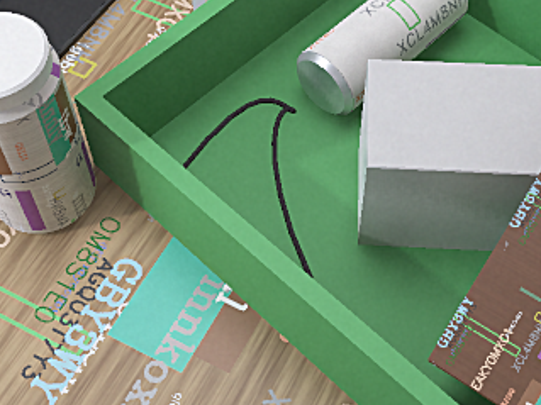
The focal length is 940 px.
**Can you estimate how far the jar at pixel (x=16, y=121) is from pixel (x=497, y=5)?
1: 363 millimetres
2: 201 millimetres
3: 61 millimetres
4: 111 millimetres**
1

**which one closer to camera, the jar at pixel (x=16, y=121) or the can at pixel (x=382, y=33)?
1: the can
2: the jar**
2

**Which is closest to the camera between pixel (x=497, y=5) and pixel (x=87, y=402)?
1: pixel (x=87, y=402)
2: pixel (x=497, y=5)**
1

